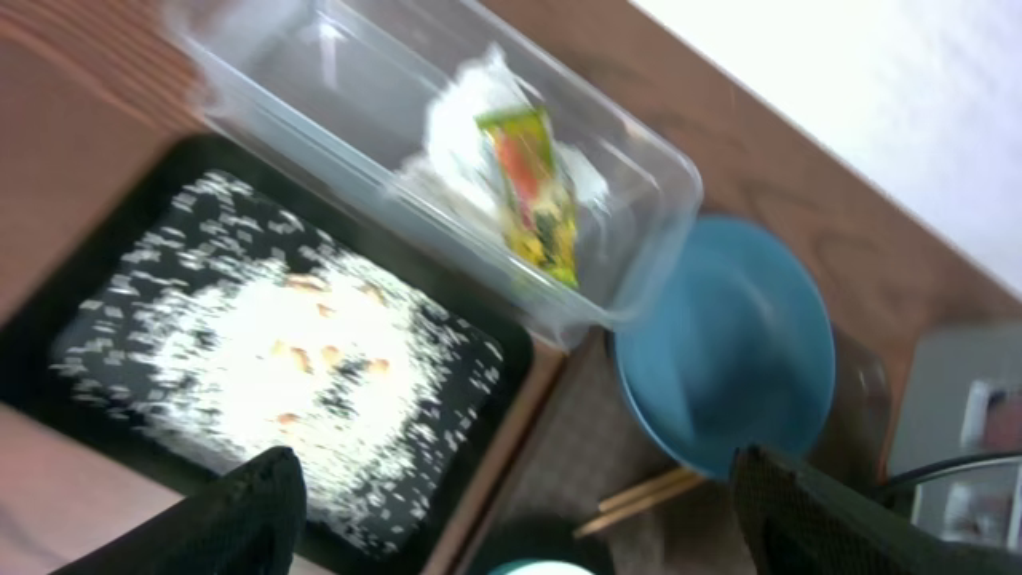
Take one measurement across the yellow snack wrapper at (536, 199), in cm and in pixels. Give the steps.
Physical size: about 5.2 cm
Edge pixels: (502, 208), (570, 192)
Size in pixels = sqrt((570 - 502)^2 + (208 - 192)^2) = 70 px
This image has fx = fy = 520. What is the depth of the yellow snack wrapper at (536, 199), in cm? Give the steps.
Distance from the camera = focal length * physical size / size in pixels = 520 * 5.2 / 70 = 38.6 cm
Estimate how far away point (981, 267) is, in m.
0.58
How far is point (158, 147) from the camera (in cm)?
35.3
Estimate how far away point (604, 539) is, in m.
0.39
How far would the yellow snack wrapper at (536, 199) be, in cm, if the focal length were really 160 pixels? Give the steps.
Distance from the camera = focal length * physical size / size in pixels = 160 * 5.2 / 70 = 11.9 cm
